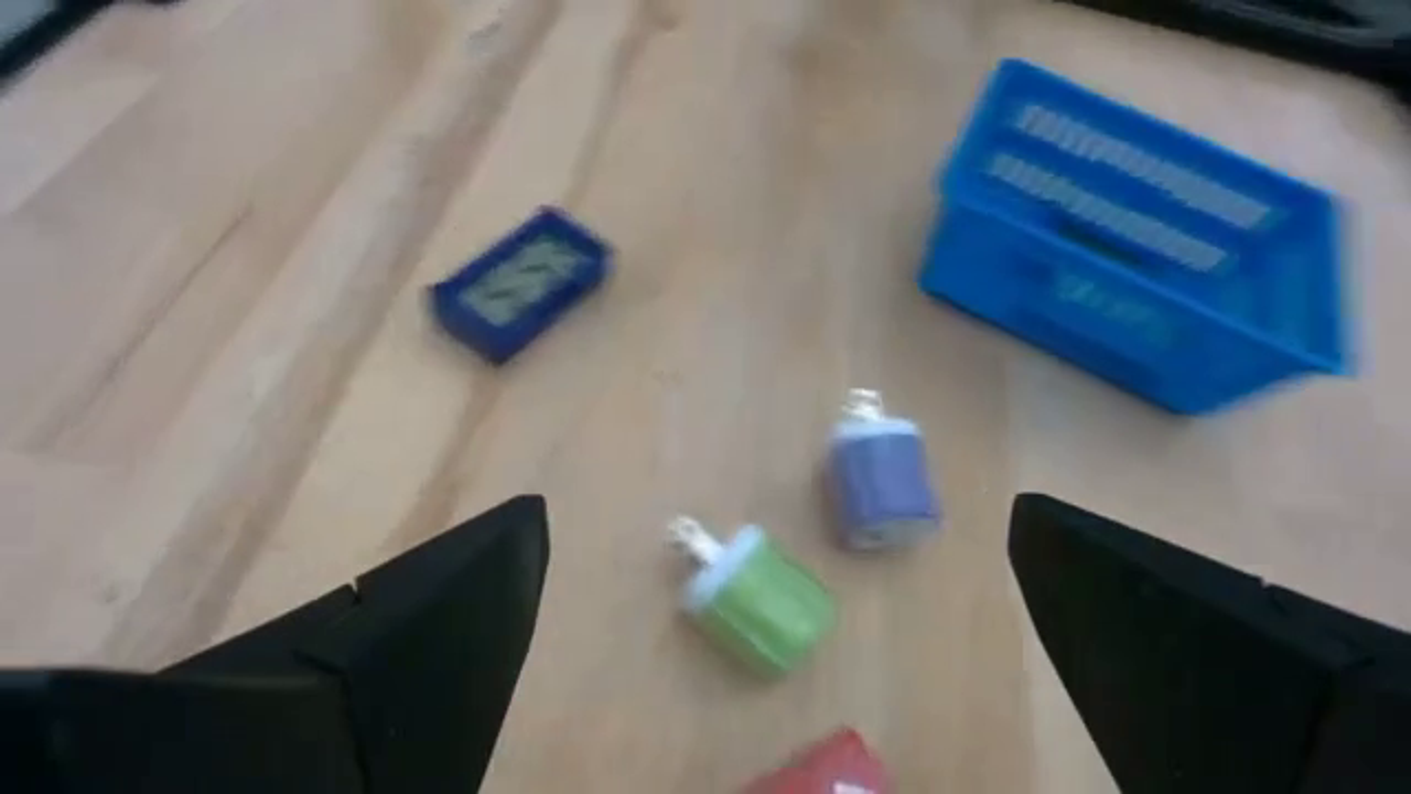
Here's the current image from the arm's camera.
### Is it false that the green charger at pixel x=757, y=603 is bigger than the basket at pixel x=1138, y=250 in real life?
yes

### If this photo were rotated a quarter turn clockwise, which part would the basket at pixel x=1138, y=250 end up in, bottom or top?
bottom

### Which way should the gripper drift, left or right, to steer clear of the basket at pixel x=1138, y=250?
left

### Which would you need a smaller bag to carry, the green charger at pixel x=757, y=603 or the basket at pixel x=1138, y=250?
the green charger

